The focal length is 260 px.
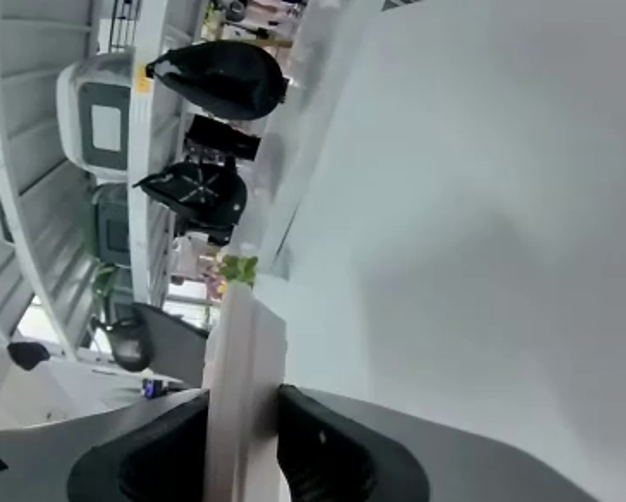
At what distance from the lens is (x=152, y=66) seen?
15.03 inches

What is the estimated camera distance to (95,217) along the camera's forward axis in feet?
2.18

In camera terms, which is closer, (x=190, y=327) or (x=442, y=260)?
(x=442, y=260)

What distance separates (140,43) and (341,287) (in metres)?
0.58

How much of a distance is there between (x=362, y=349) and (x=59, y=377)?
4.76 meters

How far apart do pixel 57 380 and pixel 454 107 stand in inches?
186.20

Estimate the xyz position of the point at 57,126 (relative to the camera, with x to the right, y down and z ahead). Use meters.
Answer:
(-0.873, -0.473, 0.600)

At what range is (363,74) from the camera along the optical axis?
341mm

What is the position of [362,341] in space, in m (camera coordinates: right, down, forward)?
(0.053, 0.092, 0.266)

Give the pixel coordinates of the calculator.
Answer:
(245,339)

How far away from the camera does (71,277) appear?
86.3 centimetres

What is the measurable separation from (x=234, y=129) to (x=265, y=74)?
207.8 cm

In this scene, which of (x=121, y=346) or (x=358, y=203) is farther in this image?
(x=121, y=346)

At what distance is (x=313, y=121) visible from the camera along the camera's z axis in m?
0.59

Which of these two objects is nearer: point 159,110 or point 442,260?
point 442,260

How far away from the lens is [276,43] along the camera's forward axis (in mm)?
1693

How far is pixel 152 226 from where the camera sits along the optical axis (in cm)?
70.0

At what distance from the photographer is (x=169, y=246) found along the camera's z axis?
132.3 cm
